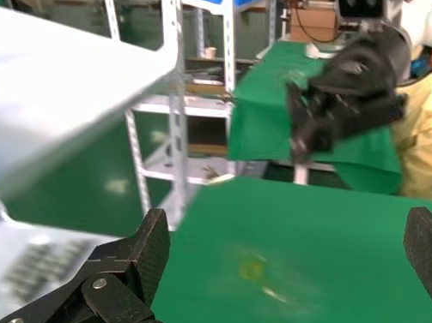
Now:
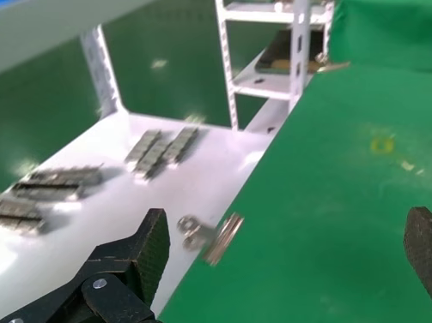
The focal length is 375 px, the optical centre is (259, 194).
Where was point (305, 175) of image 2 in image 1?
[173, 309]
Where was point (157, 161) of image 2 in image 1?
[37, 283]
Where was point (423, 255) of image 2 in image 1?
on the gripper
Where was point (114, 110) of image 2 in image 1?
out of view
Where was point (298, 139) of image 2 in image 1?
[172, 266]
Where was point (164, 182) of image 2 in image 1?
hidden
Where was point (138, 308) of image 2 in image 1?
on the gripper
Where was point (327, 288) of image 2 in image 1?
out of view
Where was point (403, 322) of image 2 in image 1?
out of view
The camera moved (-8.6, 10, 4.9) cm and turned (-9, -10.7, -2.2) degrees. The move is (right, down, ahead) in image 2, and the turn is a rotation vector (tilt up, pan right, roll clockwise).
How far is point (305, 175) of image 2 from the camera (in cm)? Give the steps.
Match in image 1: (173, 309)
Lens distortion: small
Corrected for the turn = (173, 309) rotated by (9, 10.7, 2.2) degrees = (243, 243)
Disparity in y = 243 − 175 = 68 px
Pixels from centre = 243 − 194 = 49 px
Depth = (focal length × move down − pixels from centre × move ahead) / disparity = (375 × 10 − 49 × 4.9) / 68 = (3750 − 240.1) / 68 = 3509.9 / 68 = 51.6 cm
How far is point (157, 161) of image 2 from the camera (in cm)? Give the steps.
Match in image 1: (37, 283)
Lens distortion: small
Corrected for the turn = (37, 283) rotated by (9, 10.7, 2.2) degrees = (125, 211)
Disparity in y = 211 − 161 = 50 px
Pixels from centre = 211 − 194 = 17 px
Depth = (focal length × move down − pixels from centre × move ahead) / disparity = (375 × 10 − 17 × 4.9) / 50 = (3750 − 83.3) / 50 = 3666.7 / 50 = 73.3 cm
